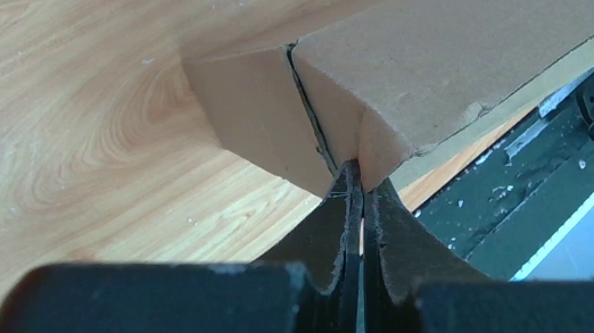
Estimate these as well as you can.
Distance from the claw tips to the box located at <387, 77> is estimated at 3 centimeters.
